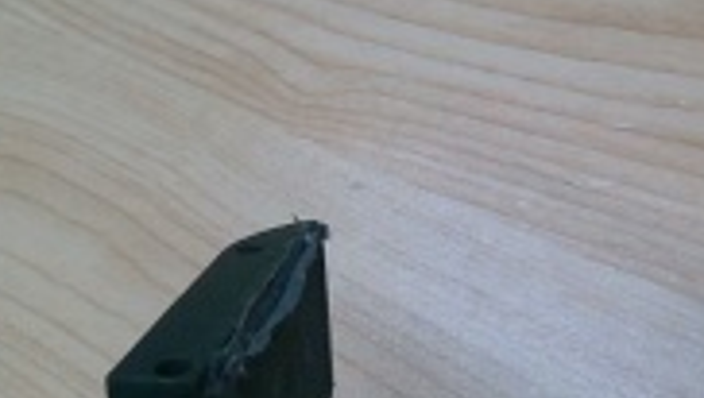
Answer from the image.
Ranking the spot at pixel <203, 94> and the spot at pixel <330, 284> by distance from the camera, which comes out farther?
the spot at pixel <203, 94>
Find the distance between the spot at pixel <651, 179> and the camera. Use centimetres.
14.9 cm
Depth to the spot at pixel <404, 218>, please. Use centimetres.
15.6 cm
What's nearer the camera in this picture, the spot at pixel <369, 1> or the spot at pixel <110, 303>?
the spot at pixel <110, 303>
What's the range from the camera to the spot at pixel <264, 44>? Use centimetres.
19.5 cm
